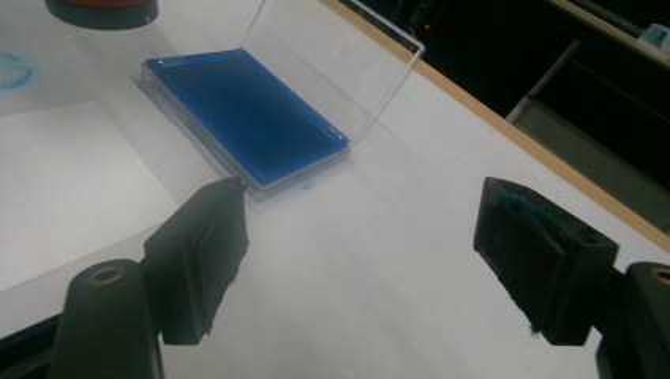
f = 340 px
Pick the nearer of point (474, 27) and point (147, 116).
The nearer one is point (147, 116).

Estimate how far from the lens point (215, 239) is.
The camera is 76 millimetres from point (215, 239).

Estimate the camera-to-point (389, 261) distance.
About 210 millimetres from the camera.

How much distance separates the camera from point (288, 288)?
Approximately 176 millimetres.

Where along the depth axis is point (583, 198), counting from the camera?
It's 354 millimetres away.

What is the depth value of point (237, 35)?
Depth: 341 millimetres.

